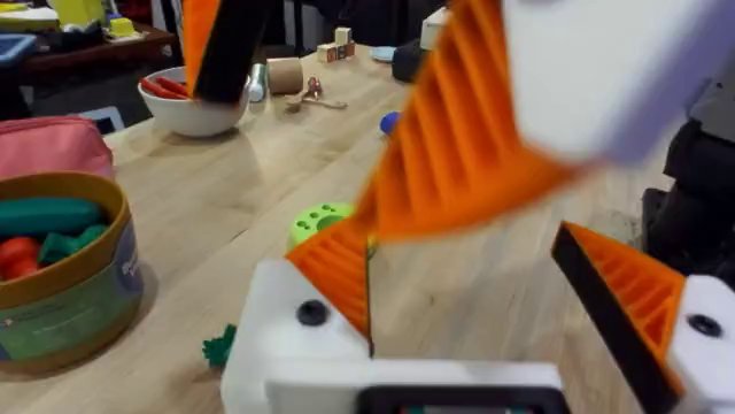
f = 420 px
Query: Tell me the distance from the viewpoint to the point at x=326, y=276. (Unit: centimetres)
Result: The distance between the lens and the point at x=326, y=276 is 11.3 centimetres.
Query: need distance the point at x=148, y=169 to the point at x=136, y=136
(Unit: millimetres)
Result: Measured point to point, the point at x=148, y=169 and the point at x=136, y=136 are 107 millimetres apart.
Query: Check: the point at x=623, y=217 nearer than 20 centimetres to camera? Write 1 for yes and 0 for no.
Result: 0
